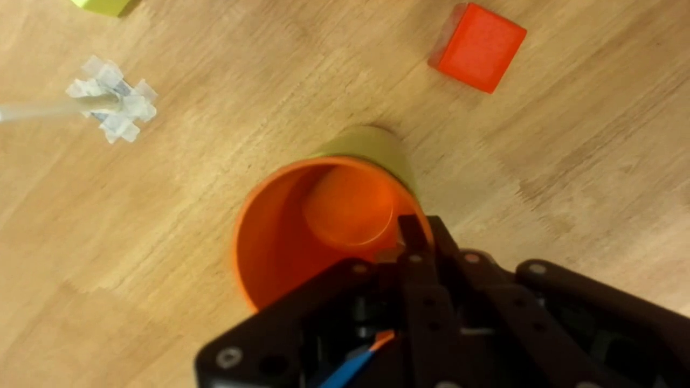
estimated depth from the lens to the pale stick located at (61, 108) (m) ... 0.197
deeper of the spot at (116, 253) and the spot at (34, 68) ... spot at (116, 253)
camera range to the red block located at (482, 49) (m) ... 0.213
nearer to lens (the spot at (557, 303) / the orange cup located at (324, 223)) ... spot at (557, 303)
